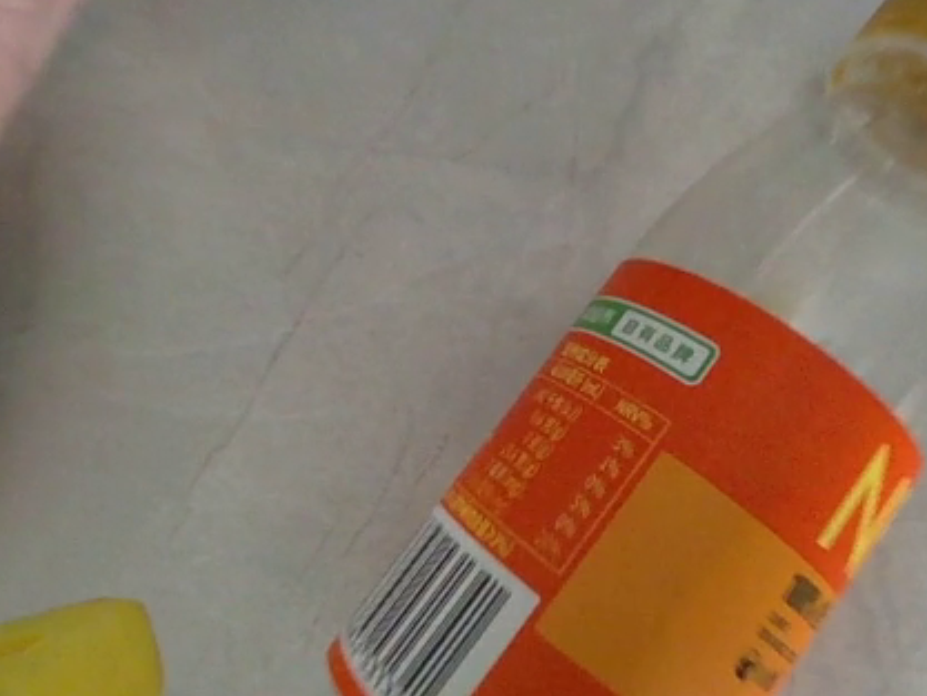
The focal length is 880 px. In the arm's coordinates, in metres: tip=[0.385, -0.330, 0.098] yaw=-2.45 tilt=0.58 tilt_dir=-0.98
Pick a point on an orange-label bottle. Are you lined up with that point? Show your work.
Orange-label bottle: at (712, 537)
Where the gripper would land: (564, 614)
Offset right in the image ~ 0.019 m
Offset up in the image ~ 0.009 m
Image right, in the arm's axes = (cos(yaw), sin(yaw)) = (cos(-2.45), sin(-2.45)) = (-0.770, -0.638)
Image up, in the arm's axes = (-sin(yaw), cos(yaw)) = (0.638, -0.770)
Move = offset right * image right + offset up * image up = 0.019 * (-0.770, -0.638) + 0.009 * (0.638, -0.770) = (-0.009, -0.019) m
New position = tip + move = (0.385, -0.330) + (-0.009, -0.019) = (0.376, -0.349) m
Distance to move = sqrt((-0.009)**2 + (-0.019)**2) = 0.021 m
Lined up (within 0.02 m)? 0.021 >= 0.02, so no
